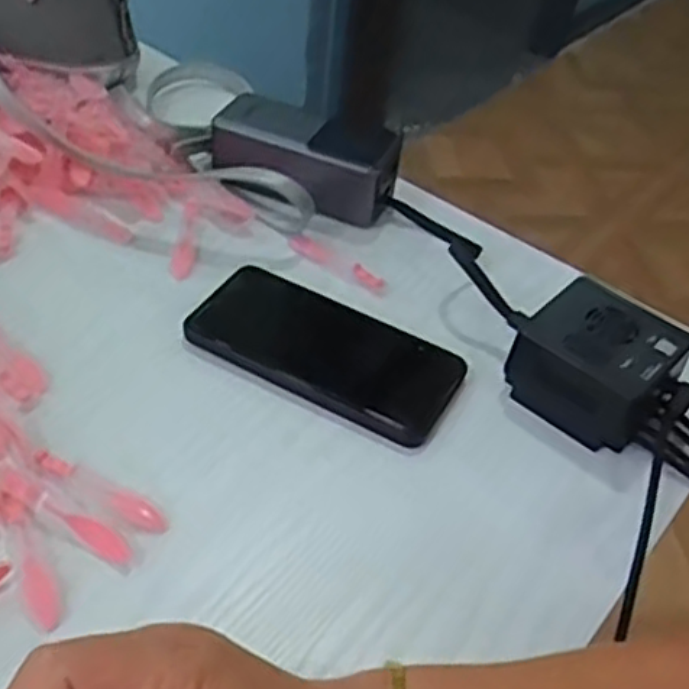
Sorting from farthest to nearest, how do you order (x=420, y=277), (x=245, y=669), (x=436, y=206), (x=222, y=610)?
(x=436, y=206)
(x=420, y=277)
(x=222, y=610)
(x=245, y=669)

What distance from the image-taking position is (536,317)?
508mm

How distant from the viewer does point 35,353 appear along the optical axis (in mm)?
487

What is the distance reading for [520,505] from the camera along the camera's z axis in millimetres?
443

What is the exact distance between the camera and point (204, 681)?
265 mm

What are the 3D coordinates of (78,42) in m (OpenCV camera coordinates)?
(-0.213, -0.242, 0.682)

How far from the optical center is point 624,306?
0.51 m

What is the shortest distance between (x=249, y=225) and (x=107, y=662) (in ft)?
1.26

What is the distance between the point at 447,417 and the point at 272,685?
23.1 cm

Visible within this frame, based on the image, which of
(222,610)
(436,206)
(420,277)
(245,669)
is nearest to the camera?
(245,669)

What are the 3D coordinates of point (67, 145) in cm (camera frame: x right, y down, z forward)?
(-18.6, -13.3, 56.9)

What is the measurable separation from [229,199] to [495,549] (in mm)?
315

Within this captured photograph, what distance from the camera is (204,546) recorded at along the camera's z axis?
411 mm

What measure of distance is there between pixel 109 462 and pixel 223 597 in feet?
0.32

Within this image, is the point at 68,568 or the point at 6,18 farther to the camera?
the point at 6,18

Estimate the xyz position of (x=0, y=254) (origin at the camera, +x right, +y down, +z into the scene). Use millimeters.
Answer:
(-221, -58, 544)

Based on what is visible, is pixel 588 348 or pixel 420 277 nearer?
pixel 588 348

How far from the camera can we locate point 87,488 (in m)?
0.42

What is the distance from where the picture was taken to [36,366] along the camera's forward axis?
477mm

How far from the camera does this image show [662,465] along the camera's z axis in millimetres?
473

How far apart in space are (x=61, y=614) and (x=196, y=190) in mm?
323

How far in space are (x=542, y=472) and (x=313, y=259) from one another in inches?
8.35

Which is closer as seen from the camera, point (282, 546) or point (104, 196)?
point (282, 546)
